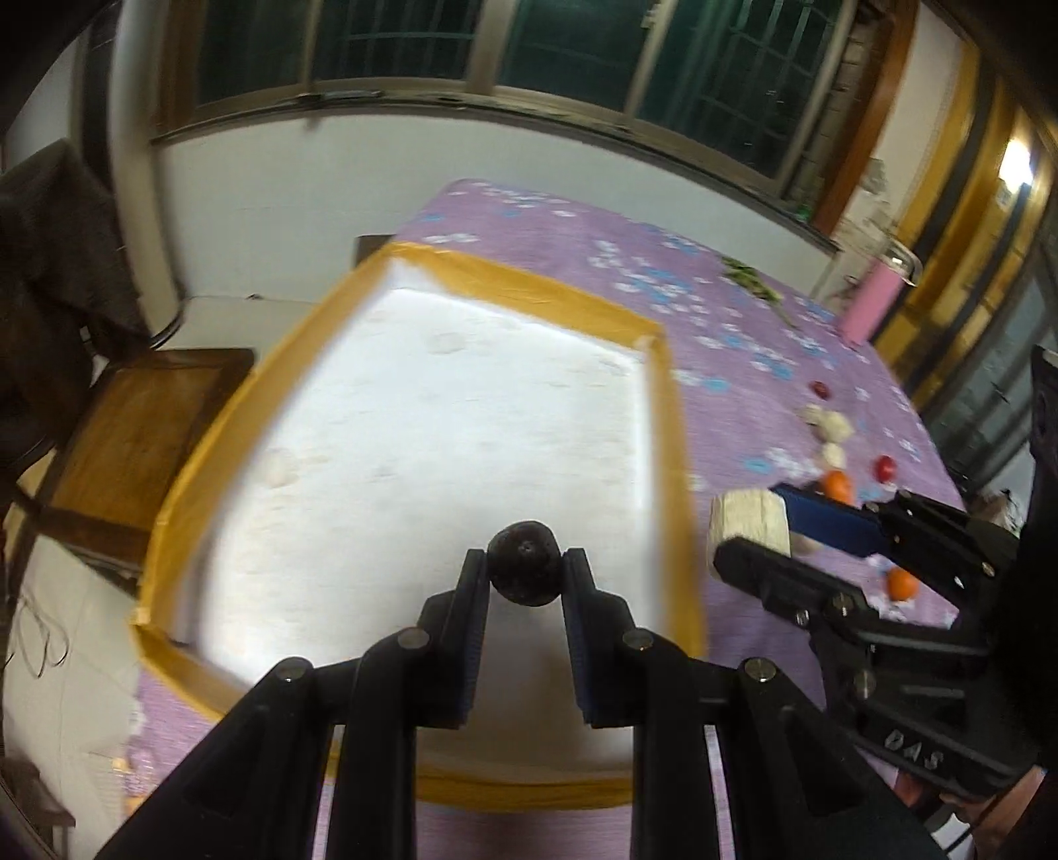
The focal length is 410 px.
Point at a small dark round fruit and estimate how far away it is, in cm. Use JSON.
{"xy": [522, 561], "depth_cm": 11.6}
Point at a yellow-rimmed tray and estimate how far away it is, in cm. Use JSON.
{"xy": [667, 424], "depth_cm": 24.3}
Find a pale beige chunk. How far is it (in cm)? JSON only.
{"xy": [746, 523], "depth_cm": 13.4}
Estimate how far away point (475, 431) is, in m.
0.23
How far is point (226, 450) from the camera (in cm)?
15.3
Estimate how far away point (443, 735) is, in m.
0.13
